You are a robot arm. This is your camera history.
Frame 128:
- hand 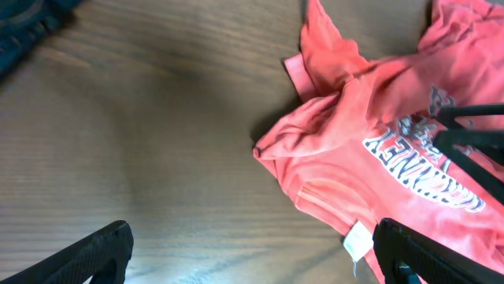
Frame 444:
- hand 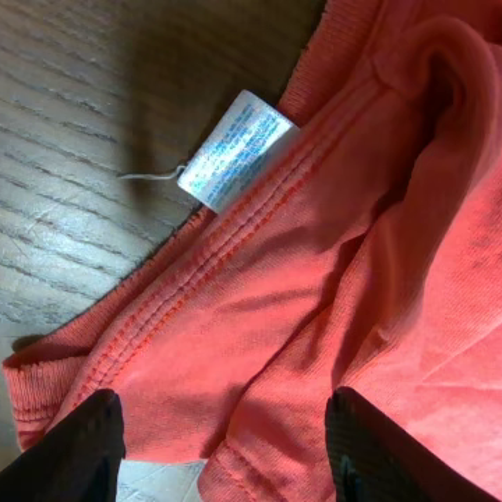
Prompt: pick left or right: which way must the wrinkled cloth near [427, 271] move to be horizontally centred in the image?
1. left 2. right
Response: 1.

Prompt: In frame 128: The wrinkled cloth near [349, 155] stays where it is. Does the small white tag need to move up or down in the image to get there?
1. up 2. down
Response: 1.

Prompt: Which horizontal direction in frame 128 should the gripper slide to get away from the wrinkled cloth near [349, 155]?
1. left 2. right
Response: 1.

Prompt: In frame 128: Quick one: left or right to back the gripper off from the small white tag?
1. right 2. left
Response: 2.

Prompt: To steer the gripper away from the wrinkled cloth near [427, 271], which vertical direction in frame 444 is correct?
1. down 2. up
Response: 1.

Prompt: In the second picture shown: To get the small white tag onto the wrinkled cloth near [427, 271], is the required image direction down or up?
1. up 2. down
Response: 2.

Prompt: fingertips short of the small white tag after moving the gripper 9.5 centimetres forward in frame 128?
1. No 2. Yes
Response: 2.

